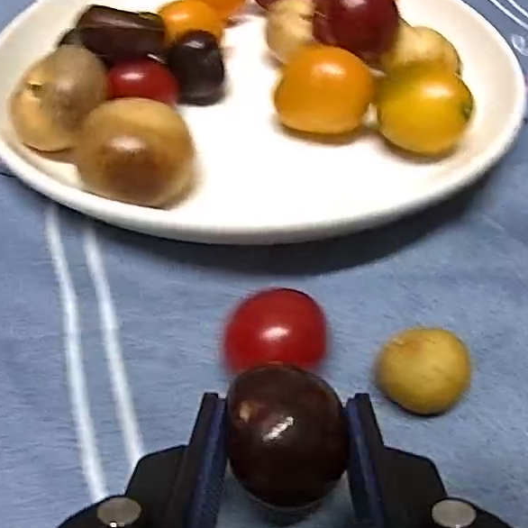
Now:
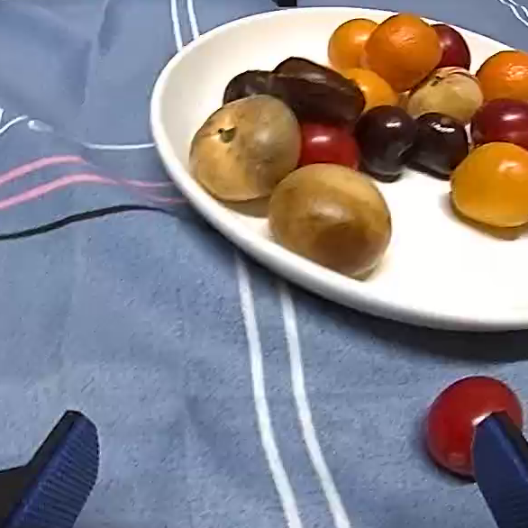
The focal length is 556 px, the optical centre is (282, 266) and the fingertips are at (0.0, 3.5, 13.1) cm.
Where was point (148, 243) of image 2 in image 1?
out of view
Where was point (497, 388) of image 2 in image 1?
[295, 299]
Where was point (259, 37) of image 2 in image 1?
out of view
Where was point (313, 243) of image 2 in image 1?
[104, 178]
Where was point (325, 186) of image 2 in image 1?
[112, 119]
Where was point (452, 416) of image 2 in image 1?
[243, 334]
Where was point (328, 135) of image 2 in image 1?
[141, 72]
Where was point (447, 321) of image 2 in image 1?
[250, 235]
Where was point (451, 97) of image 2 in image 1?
[291, 15]
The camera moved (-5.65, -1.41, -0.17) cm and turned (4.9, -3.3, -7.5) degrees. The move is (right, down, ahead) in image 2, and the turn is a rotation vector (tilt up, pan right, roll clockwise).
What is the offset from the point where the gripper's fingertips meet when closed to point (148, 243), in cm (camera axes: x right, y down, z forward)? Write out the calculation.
Same point in image 1: out of view, so can't triangulate
Depth by eye ≈ 20.4 cm
Right of the camera = (x - centre x) × depth / focal length = (148 - 282) × 20.4 / 556 = -4.9 cm
Down from the camera = (y - centre y) × depth / focal length = (243 - 266) × 20.4 / 556 = -0.8 cm
From the fingertips = (right, down, depth) - fingertips = (-4.9, -0.8, 20.4) - (0.0, 3.5, 13.1) = (-4.9, -4.3, 7.3) cm
Between the fingers? no
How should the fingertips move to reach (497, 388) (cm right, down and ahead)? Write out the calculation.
Same point in image 1: (295, 299)
Lens distortion: too large to triangulate
Depth by eye ≈ 15.7 cm
Right of the camera ≈ 6.5 cm
Down from the camera ≈ 3.7 cm
From the fingertips = (right, down, depth) - fingertips = (6.5, 3.7, 15.7) - (0.0, 3.5, 13.1) = (6.5, 0.2, 2.6) cm
Between the fingers? no
